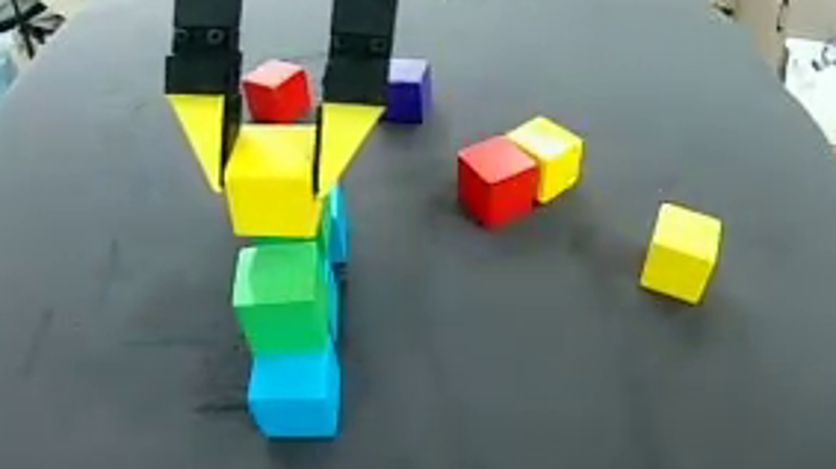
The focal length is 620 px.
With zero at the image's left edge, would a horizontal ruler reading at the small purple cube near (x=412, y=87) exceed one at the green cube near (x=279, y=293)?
yes

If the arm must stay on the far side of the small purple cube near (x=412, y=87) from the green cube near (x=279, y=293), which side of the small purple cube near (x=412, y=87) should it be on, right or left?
right

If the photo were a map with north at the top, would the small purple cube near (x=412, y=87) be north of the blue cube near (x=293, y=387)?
yes

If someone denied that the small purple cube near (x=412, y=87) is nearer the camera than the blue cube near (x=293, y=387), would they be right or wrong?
right

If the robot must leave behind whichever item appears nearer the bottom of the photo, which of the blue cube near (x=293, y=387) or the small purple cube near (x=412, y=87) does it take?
the small purple cube

